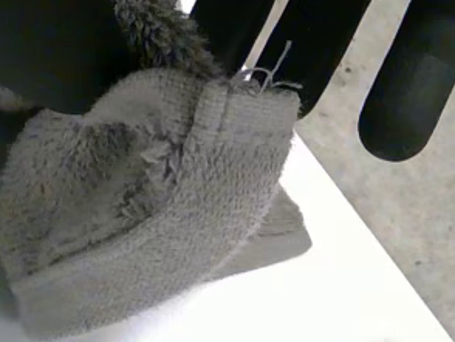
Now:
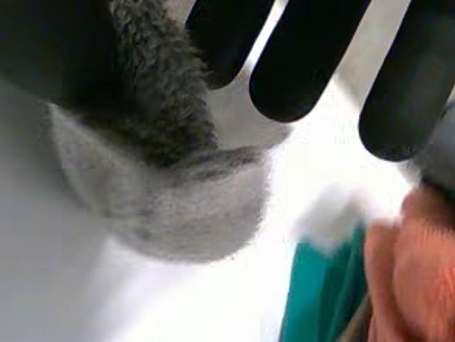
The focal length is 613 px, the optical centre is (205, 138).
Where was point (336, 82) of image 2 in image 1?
[348, 209]
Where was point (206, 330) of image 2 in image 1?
out of view
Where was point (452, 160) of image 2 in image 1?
out of view
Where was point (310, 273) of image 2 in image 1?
out of view
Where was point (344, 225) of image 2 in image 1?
out of view
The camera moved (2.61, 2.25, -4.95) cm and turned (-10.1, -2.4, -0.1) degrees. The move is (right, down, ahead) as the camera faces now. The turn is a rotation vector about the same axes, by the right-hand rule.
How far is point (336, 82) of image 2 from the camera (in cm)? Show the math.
In image 1: (348, 209)
Lens distortion: small
With the camera's turn undone = (348, 209) rotated by (10.1, 2.4, 0.1) degrees = (375, 101)
Parallax in x = 375 - 336 = 39 px
Pixels from centre = 375 - 205 = 170 px
Depth = (focal length × move right - pixels from centre × move ahead) / parallax = (613 × 2.61 - 170 × (-4.95)) / 39 = (1599.93 - (-841.5)) / 39 = 2441.43 / 39 = 62.6 cm
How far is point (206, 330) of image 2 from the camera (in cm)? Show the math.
In image 1: out of view, so can't triangulate
Estimated depth ≈ 26.5 cm
